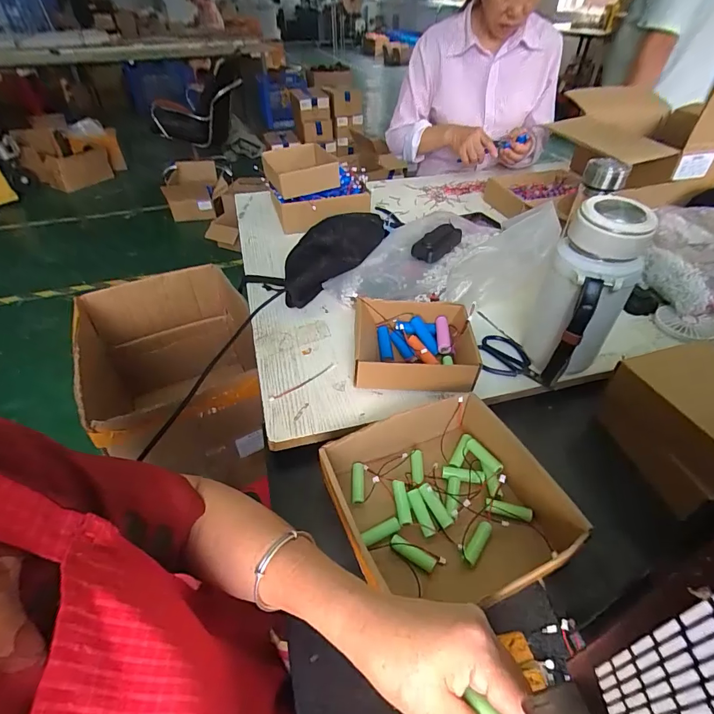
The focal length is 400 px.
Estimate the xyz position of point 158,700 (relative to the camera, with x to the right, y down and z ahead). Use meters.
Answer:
(-0.102, 0.177, 0.209)

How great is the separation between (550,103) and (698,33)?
2.120ft

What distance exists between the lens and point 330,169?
85.3 centimetres

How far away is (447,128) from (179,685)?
118.3 centimetres

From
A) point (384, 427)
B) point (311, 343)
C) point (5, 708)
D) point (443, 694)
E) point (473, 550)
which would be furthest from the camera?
point (311, 343)

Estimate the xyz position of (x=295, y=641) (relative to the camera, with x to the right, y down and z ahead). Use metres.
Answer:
(-0.056, 0.260, 0.369)

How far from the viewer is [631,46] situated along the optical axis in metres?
1.398

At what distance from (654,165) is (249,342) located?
99.3cm

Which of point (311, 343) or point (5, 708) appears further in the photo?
point (311, 343)

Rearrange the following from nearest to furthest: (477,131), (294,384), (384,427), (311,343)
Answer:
1. (384,427)
2. (294,384)
3. (311,343)
4. (477,131)

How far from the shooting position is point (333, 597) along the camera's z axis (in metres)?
0.264

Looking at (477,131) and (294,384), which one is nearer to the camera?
(294,384)

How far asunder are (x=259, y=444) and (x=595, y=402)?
53.4cm

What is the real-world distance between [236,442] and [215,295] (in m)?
0.376

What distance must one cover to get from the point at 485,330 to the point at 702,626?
1.804 feet

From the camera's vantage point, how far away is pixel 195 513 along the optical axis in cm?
33.3

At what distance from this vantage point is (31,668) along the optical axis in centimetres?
17.5

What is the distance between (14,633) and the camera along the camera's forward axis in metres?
0.172

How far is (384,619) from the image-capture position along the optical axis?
9.64 inches

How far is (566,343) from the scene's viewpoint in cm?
49.5

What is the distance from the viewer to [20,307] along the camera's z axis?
2.234m

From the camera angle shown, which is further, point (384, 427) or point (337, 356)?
point (337, 356)

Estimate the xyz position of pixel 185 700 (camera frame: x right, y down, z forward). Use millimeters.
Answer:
(-91, 182, 215)
